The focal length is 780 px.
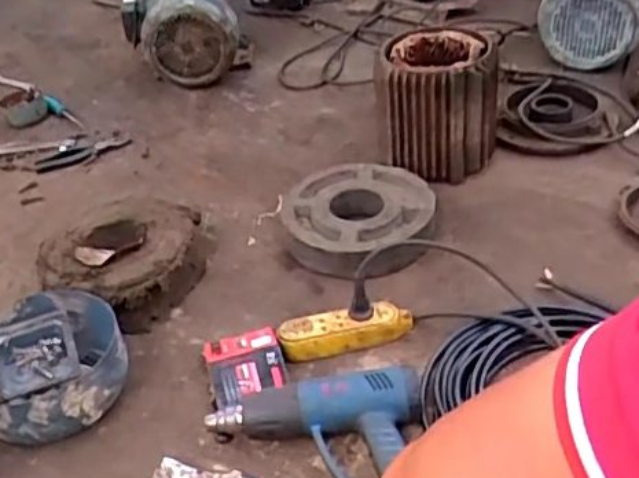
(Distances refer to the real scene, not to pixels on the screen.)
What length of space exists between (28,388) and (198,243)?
0.35m

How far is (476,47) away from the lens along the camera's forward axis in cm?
122.5

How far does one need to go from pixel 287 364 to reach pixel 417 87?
18.10 inches

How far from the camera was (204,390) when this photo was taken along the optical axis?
103.2 cm

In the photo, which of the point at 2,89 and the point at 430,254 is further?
the point at 2,89

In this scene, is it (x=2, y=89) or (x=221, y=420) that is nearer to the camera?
(x=221, y=420)

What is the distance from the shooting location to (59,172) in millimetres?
1569

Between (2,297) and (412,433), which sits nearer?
(412,433)

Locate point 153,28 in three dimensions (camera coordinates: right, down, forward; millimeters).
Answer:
(-360, -455, 1698)

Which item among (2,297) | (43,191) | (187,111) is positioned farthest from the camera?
(187,111)

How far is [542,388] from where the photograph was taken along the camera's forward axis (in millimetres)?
285

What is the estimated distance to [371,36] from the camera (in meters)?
1.74

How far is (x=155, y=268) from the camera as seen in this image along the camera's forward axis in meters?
1.17

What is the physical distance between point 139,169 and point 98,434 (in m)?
0.66

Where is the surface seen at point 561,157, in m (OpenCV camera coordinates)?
(0.394, -0.133, 1.297)

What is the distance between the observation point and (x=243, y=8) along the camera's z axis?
1928mm

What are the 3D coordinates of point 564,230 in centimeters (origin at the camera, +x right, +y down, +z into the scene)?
(37.7, -1.3, 122.1)

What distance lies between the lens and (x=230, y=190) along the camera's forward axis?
143.7 cm

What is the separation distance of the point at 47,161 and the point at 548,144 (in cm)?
99.5

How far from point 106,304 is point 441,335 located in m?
0.46

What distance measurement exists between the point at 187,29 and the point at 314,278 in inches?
30.69

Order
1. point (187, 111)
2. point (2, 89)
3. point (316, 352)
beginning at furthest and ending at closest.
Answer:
1. point (2, 89)
2. point (187, 111)
3. point (316, 352)

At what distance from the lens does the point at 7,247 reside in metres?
1.39
